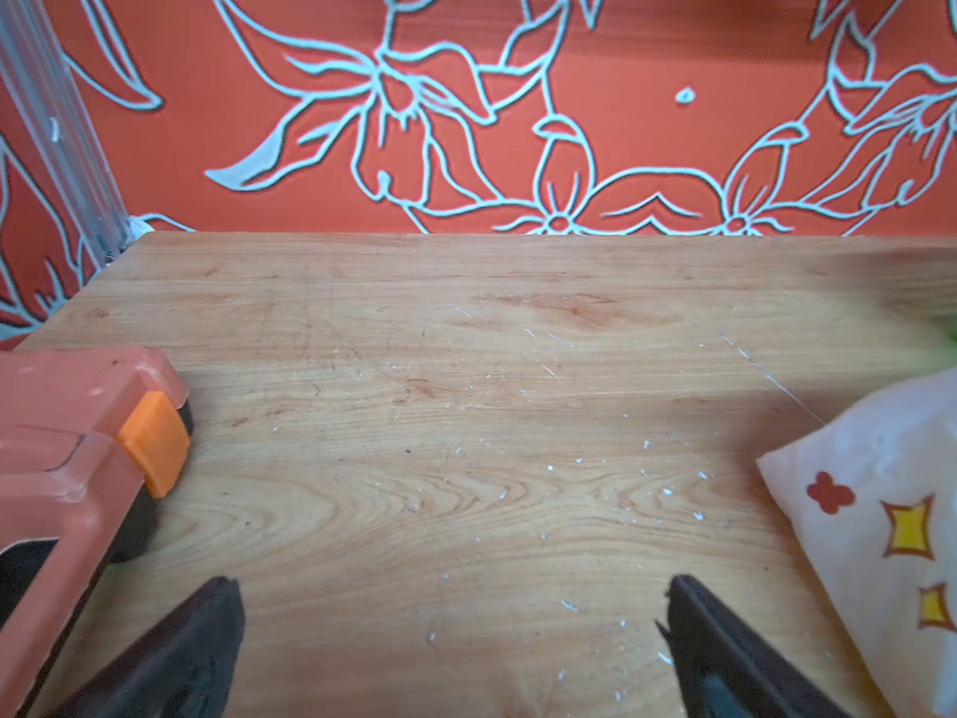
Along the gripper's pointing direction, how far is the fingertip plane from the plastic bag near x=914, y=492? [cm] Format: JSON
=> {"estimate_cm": 5.2}
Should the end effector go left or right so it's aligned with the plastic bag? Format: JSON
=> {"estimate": "right"}
